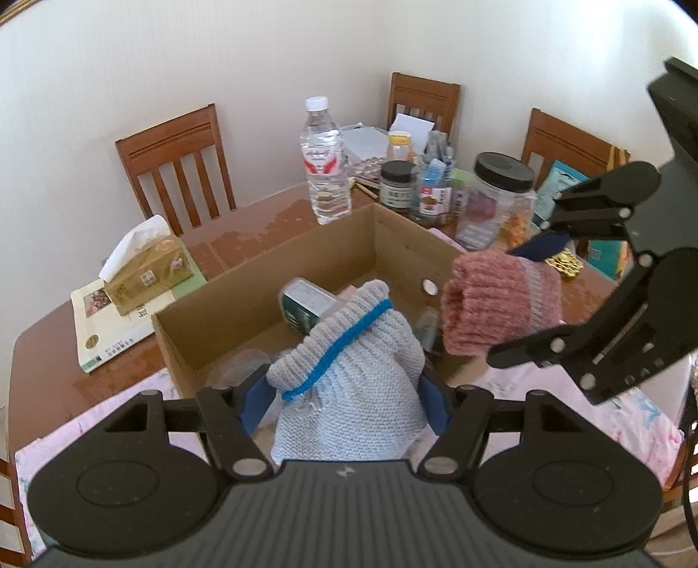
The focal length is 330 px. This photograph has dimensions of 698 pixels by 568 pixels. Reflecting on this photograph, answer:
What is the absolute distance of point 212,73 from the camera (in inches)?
35.73

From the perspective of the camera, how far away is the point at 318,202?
524mm

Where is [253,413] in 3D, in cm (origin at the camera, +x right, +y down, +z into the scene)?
(-3.4, 4.4, 11.1)

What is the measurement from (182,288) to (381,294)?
0.38 meters

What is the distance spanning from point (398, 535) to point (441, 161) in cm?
51.7

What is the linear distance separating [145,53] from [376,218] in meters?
1.06

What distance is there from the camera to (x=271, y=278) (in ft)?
1.16

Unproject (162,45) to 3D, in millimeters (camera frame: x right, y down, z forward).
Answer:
(-622, -846, 730)

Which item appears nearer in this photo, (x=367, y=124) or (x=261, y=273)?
(x=261, y=273)

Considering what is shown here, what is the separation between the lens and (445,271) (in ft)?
1.15

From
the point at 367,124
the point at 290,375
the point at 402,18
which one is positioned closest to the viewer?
the point at 290,375

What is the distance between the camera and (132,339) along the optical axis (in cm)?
37.9

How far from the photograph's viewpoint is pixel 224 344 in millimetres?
360

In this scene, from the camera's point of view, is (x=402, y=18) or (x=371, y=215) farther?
(x=402, y=18)

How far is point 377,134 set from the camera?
1218 mm

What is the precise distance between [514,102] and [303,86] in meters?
0.84

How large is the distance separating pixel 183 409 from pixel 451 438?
0.249 feet

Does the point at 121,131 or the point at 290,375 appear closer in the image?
the point at 290,375

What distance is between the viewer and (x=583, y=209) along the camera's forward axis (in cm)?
16.5

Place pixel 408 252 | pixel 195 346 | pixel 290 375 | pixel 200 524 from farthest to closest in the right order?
1. pixel 408 252
2. pixel 195 346
3. pixel 290 375
4. pixel 200 524

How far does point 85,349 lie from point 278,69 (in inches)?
46.90

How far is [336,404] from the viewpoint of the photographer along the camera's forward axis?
122 mm

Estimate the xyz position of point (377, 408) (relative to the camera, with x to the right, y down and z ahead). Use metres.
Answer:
(0.012, 0.043, 0.117)
